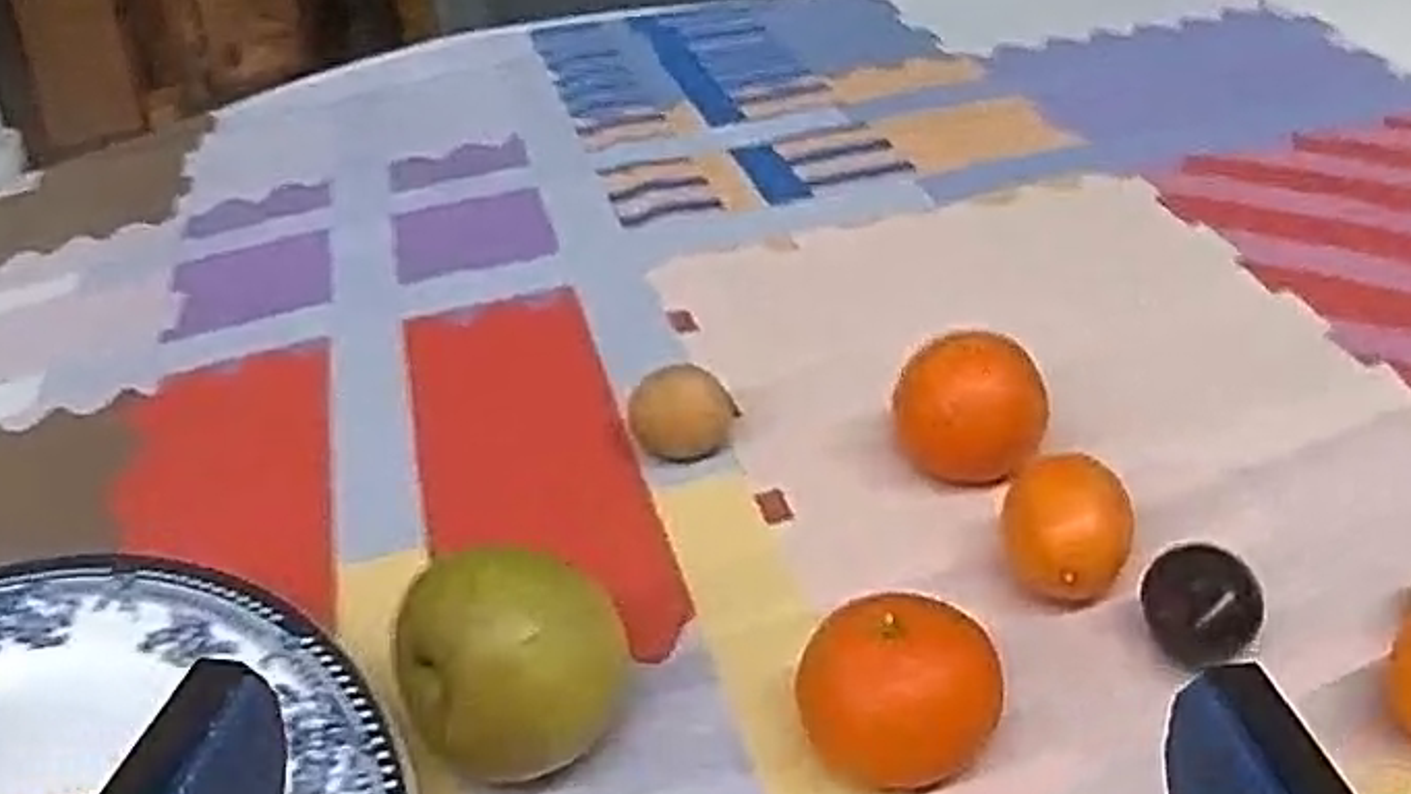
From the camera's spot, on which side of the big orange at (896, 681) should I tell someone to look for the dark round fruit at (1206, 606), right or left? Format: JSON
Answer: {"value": "right"}
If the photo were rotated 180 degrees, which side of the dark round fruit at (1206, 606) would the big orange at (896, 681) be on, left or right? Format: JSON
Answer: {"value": "right"}
